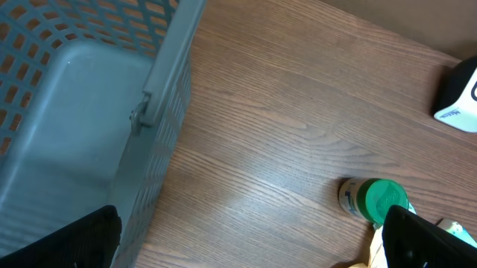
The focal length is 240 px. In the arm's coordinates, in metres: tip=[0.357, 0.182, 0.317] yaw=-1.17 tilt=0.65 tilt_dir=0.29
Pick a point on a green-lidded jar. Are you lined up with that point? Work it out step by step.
Green-lidded jar: at (368, 196)
Where the gripper would land if it went straight down: (222, 189)
Offset right in the picture ~ 0.173 m
Offset up in the picture ~ -0.002 m
Picture right, in the arm's axes = (cos(yaw), sin(yaw)) = (cos(-1.17), sin(-1.17)) = (0.390, -0.921)
Picture up, in the arm's axes = (-sin(yaw), cos(yaw)) = (0.921, 0.390)
Move = offset right * picture right + offset up * picture up = 0.173 * (0.390, -0.921) + (-0.002) * (0.921, 0.390) = (0.066, -0.160) m
Target = tip + move = (0.357, 0.182) + (0.066, -0.160) = (0.423, 0.022) m
Distance to move = sqrt(0.066**2 + (-0.160)**2) = 0.173 m
Lined up (within 0.02 m)? 0.173 >= 0.02, so no
